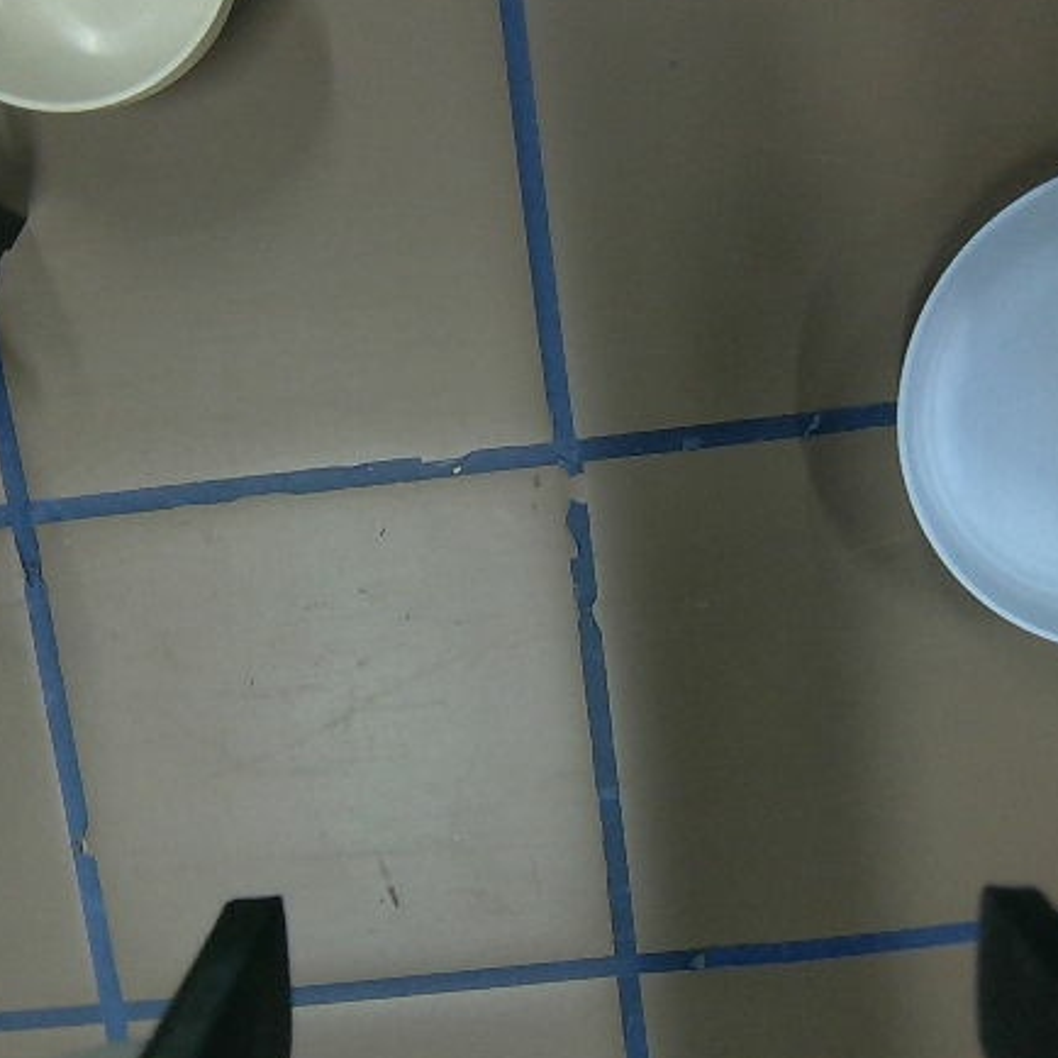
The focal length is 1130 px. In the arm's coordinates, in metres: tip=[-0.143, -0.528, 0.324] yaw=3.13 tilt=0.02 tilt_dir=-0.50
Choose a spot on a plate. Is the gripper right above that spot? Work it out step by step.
Plate: at (1034, 352)
Going straight down, the gripper lands at: (581, 565)
Gap right in the picture ≈ 0.189 m
Gap up in the picture ≈ 0.087 m
Picture right, in the arm's axes = (cos(yaw), sin(yaw)) = (cos(3.13), sin(3.13)) = (-1.000, 0.012)
Picture up, in the arm's axes = (-sin(yaw), cos(yaw)) = (-0.012, -1.000)
Move = gap right × picture right + gap up × picture up = 0.189 × (-1.000, 0.012) + 0.087 × (-0.012, -1.000) = (-0.190, -0.085) m
New position = tip + move = (-0.143, -0.528) + (-0.190, -0.085) = (-0.333, -0.613) m
Distance to move = √((-0.190)² + (-0.085)²) = 0.208 m
Lined up (within 0.02 m)? 0.208 ≥ 0.02, so no
